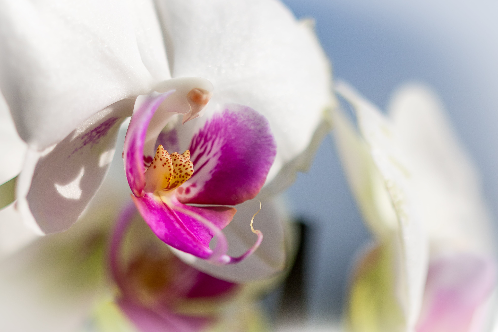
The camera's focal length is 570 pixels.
The true width of the purple orchid lip at (198,179) is 2.6 cm.
The depth of the magenta petal at (139,140) is 8.5 cm.
The longest measurement of the magenta petal at (139,140) is around 1.5 cm.
